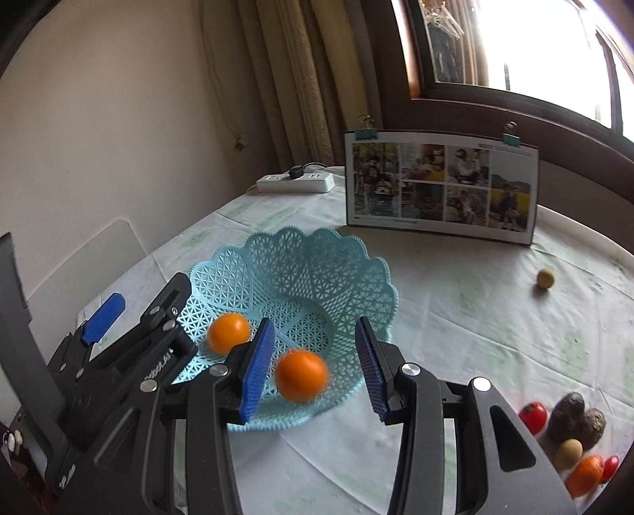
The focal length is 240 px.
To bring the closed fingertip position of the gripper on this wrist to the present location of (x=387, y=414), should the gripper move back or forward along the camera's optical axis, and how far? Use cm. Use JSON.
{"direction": "back", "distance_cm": 6.8}

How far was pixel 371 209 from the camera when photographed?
1.131ft

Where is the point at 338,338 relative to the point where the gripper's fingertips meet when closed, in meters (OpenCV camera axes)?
(0.021, 0.034, 0.084)

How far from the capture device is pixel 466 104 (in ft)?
1.569

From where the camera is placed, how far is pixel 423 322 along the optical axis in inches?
8.37

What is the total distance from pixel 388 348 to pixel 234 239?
360 mm

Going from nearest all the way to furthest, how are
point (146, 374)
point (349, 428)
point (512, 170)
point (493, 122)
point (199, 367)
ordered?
point (146, 374) → point (349, 428) → point (199, 367) → point (512, 170) → point (493, 122)

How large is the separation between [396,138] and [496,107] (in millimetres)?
490

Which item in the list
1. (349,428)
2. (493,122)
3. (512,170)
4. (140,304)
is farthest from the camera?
(493,122)

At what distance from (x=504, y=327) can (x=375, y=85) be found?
30.70 inches

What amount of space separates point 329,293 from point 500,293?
0.195 metres

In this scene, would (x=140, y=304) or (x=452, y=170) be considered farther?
(x=140, y=304)

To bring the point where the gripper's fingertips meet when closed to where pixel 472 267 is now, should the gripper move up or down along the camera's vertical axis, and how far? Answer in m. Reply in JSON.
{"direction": "up", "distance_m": 0.028}

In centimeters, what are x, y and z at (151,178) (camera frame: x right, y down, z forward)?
(-51.5, -26.2, 60.8)

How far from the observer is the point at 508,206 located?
0.250 meters

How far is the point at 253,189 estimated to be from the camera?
1.938ft

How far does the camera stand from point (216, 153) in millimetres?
741

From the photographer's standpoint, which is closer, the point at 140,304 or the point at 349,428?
the point at 349,428

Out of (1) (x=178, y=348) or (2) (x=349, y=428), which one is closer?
(1) (x=178, y=348)

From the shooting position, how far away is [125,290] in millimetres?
350

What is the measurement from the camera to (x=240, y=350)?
3.55 inches

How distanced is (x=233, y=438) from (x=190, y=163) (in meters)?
0.793

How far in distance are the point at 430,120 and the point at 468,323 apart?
0.655 meters

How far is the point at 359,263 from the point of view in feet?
0.767

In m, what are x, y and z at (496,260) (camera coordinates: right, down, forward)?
(0.232, -0.001, 0.249)

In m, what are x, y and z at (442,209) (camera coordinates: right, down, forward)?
(0.176, -0.072, 0.299)

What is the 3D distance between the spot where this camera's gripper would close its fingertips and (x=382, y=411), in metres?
0.069
